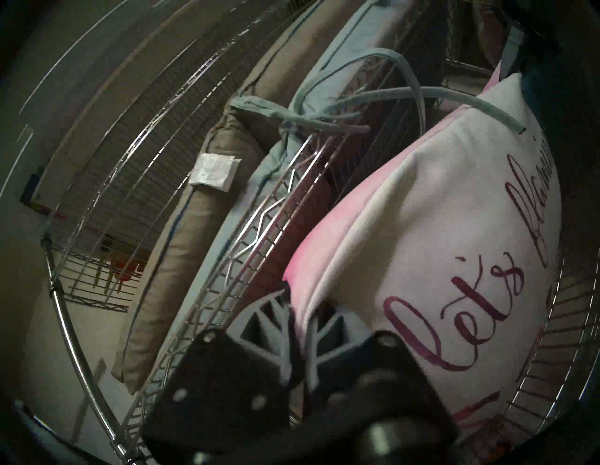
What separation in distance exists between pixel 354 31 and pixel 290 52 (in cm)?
11.3

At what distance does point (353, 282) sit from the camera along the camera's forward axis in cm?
12.2

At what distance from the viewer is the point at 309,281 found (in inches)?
4.19

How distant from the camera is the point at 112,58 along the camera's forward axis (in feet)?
1.512

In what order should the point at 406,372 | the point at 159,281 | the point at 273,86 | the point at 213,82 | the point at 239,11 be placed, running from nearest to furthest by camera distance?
1. the point at 406,372
2. the point at 159,281
3. the point at 273,86
4. the point at 213,82
5. the point at 239,11

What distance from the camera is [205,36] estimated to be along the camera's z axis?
1.960 feet

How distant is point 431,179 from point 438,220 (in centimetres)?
2.4

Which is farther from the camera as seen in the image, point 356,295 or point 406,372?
point 356,295

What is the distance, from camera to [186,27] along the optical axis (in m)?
0.558

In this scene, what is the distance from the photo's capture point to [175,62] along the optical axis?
1.873 ft

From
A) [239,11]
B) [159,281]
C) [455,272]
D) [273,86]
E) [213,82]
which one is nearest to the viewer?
[455,272]

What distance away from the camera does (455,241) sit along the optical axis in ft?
0.398

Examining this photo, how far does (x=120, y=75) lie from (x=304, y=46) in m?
0.511

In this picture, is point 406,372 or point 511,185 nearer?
point 406,372

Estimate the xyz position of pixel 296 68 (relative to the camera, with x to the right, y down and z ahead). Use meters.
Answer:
(-0.004, -0.277, 0.365)

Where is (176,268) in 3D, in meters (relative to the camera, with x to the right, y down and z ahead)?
(-0.166, 0.052, 0.299)

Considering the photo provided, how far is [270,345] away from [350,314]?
0.114 ft

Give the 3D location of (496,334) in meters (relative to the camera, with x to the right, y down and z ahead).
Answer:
(0.113, 0.060, 0.112)

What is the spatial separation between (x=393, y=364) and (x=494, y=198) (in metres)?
0.126

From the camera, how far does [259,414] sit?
51mm

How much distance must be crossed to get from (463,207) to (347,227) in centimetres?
7.4

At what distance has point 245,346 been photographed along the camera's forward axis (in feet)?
0.246

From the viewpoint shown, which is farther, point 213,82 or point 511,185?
point 213,82
